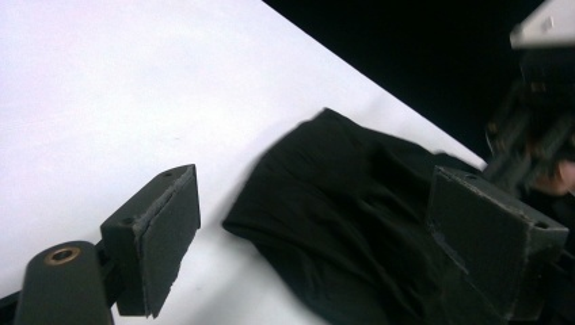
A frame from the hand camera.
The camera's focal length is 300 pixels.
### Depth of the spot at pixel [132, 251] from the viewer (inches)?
It's 2.5 inches away.

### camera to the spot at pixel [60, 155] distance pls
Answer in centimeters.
Looks like 15.3 centimeters.

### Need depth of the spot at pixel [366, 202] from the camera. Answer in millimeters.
238 millimeters.

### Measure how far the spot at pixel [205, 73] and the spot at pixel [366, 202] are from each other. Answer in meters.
Roughly 0.184 meters in a straight line.

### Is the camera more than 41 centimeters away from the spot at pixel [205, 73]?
no

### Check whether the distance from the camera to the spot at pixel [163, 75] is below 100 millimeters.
no

